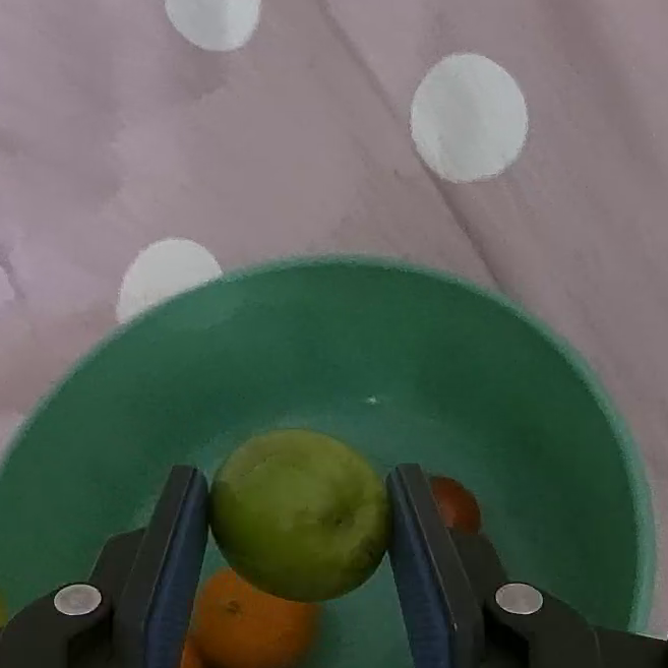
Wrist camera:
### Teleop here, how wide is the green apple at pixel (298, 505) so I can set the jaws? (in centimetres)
3.4 cm

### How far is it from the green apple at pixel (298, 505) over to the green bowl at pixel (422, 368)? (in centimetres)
13.6 cm

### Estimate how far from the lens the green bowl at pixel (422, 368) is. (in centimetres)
23.1 cm

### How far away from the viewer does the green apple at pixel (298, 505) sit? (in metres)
0.104 m

